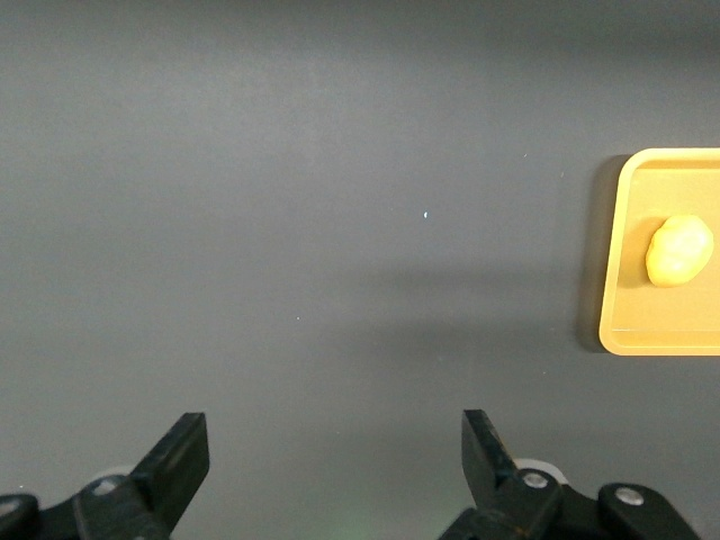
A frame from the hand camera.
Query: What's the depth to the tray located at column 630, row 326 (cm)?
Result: Around 59.1 centimeters.
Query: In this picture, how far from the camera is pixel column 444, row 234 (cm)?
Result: Close to 56.9 centimeters.
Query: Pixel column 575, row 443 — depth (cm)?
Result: 64.0 centimeters, roughly.
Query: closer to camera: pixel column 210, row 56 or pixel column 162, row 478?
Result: Pixel column 162, row 478 is closer to the camera.
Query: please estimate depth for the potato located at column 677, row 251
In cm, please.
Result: Maybe 52.1 centimeters.
